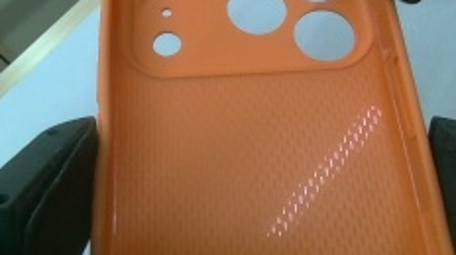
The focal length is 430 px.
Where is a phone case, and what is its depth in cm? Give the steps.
Position in the image: (274, 246)
Edge pixels: (100, 131), (423, 128)
Apparent span = sqrt((423 - 100)^2 + (131 - 128)^2) = 323 px
Actual span ≈ 6.5 cm
Depth = focal length * actual span / apparent span = 430 * 6.5 / 323 = 8.7 cm
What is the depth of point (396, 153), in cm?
8.9
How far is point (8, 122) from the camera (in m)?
0.336
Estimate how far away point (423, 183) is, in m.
0.084
